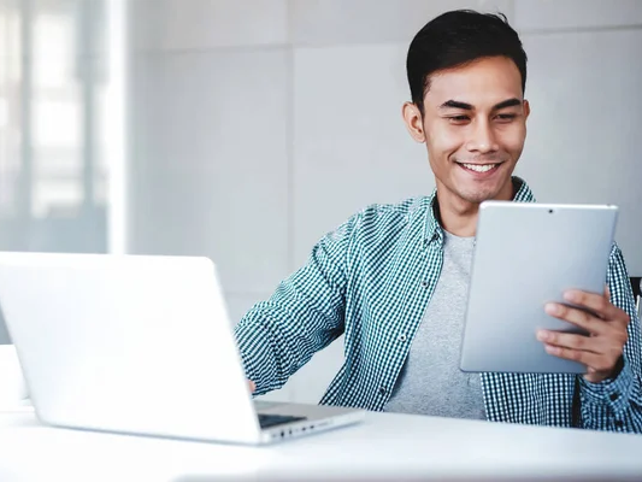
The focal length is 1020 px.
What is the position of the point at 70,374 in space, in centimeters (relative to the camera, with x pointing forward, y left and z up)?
(154, 38, -20)

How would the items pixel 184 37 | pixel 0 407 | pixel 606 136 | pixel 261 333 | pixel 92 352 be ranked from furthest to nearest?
pixel 184 37 > pixel 606 136 > pixel 261 333 > pixel 0 407 > pixel 92 352

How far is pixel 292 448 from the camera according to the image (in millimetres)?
1402

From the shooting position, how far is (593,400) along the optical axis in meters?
1.86

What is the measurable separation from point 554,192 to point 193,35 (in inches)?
61.6

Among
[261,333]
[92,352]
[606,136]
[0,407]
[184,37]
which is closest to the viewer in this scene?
[92,352]

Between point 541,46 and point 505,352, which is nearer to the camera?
point 505,352

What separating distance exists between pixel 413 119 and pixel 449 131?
203 millimetres

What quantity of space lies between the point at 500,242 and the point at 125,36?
296 centimetres

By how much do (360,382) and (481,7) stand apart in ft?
5.71

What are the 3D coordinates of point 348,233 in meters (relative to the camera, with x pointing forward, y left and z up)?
(2.46, -0.07, 0.02)

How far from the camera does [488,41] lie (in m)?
2.35

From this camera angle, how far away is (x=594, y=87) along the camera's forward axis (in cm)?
341

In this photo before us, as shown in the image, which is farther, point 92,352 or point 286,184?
point 286,184

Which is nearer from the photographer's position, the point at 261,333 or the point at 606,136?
the point at 261,333

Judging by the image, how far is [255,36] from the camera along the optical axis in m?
3.96

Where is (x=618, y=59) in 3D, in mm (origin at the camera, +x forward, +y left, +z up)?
(3370, -978, 596)

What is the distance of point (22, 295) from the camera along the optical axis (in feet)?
5.09

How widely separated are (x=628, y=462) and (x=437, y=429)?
12.4 inches

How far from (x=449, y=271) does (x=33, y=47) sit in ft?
7.93

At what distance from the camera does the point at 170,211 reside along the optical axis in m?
4.15

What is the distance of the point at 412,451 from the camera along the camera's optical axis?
1.37 m

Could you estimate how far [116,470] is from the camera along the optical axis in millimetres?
1294
